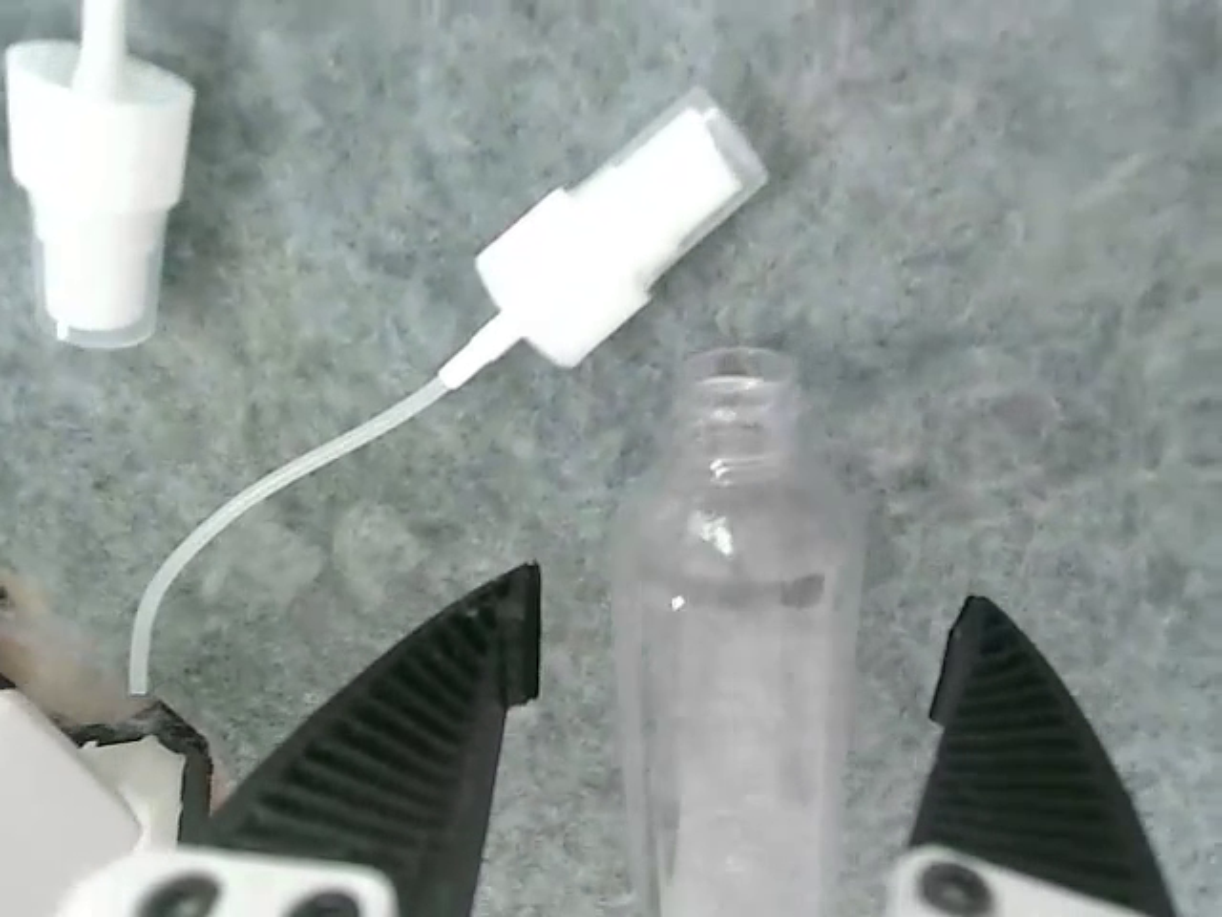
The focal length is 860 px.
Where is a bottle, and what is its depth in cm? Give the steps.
Location: (736, 591)
Edge pixels: (615, 632), (854, 632)
Size in pixels = 854 - 615 = 239 px
Physical size ~ 4.8 cm
Distance from the camera = focal length * physical size / size in pixels = 860 * 4.8 / 239 = 17.3 cm
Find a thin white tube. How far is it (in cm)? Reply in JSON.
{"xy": [426, 396], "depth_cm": 15.7}
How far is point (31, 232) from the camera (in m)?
0.147
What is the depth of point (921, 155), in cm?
14.1
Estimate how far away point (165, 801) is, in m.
0.190
